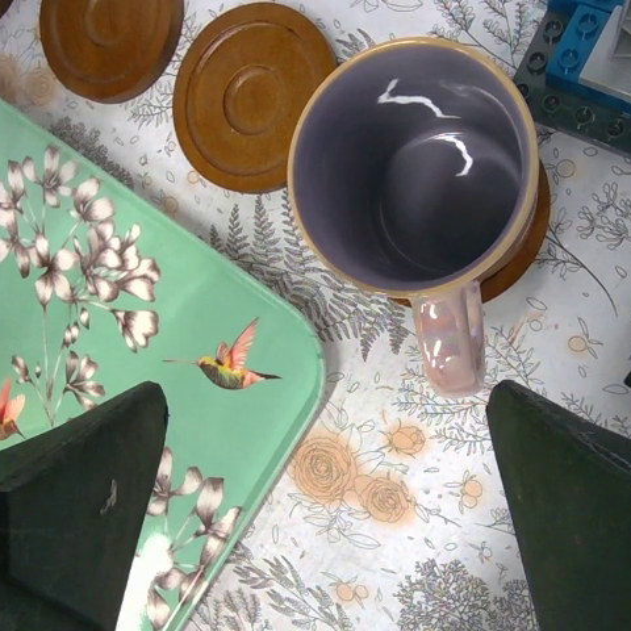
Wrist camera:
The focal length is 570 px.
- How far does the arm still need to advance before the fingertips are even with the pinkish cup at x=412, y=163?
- Around 6.8 in
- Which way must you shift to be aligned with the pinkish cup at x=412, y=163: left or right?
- Right
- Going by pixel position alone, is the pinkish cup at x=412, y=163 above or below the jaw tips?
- Above
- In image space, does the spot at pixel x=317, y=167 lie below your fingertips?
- No
